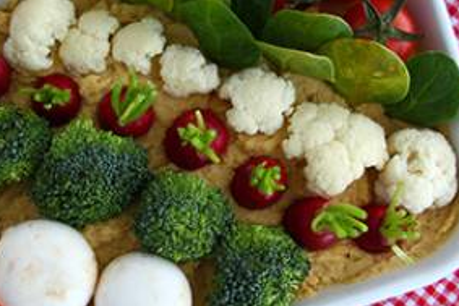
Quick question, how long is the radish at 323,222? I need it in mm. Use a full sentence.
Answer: The span of the radish at 323,222 along its longest direction is 37 mm.
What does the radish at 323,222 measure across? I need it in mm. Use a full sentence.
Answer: The radish at 323,222 is approximately 23 mm in width.
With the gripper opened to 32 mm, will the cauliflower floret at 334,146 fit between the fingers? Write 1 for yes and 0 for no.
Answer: 0
